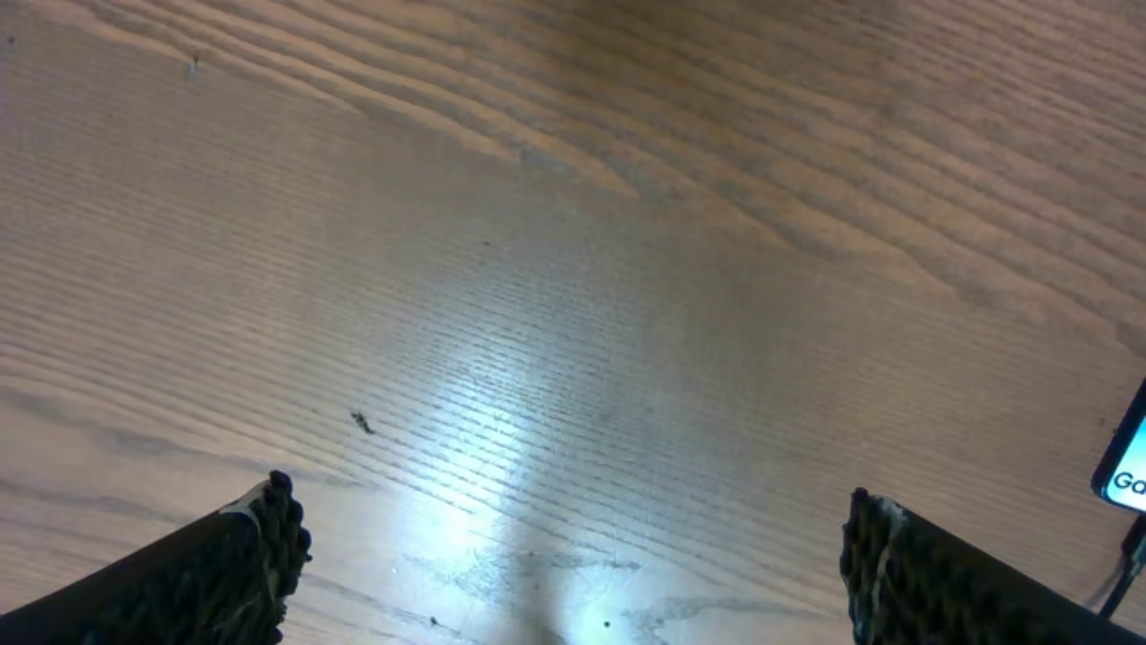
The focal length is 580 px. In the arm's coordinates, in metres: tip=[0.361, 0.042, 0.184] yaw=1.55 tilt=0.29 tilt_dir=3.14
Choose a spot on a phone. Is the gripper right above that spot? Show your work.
Phone: pixel (1120, 475)
Going straight down, the gripper lands at: (577, 327)
Offset right in the image ≈ 0.274 m
Offset up in the image ≈ -0.070 m
Image right, in the arm's axes = (cos(yaw), sin(yaw)) = (cos(1.55), sin(1.55)) = (0.021, 1.000)
Image up, in the arm's axes = (-sin(yaw), cos(yaw)) = (-1.000, 0.021)
Move = offset right × image right + offset up × image up = 0.274 × (0.021, 1.000) + (-0.070) × (-1.000, 0.021) = (0.076, 0.273) m
Goal = tip + move = (0.361, 0.042) + (0.076, 0.273) = (0.437, 0.315) m
Distance to move = √(0.076² + 0.273²) = 0.283 m
Lined up (within 0.02 m)? 0.283 ≥ 0.02, so no
